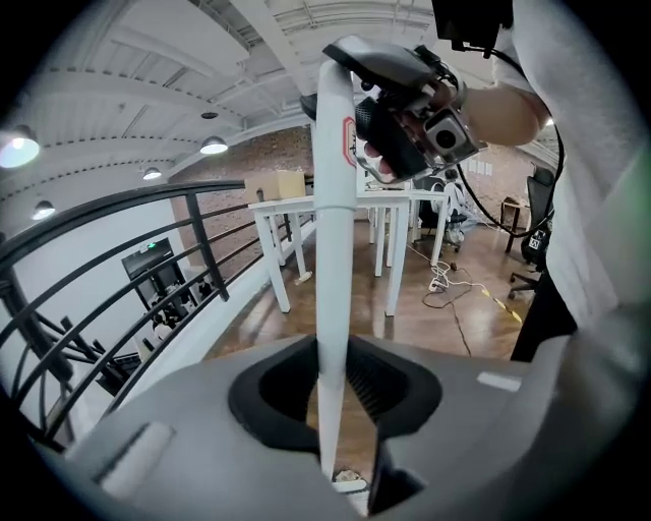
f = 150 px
Between point (334, 190) and point (213, 140), the one that comes first in depth is point (334, 190).
The estimated depth of the broom handle at pixel (333, 254) from the camera is 9 cm.
The distance of point (334, 190) from the broom handle at pixel (333, 254) is about 4 cm.
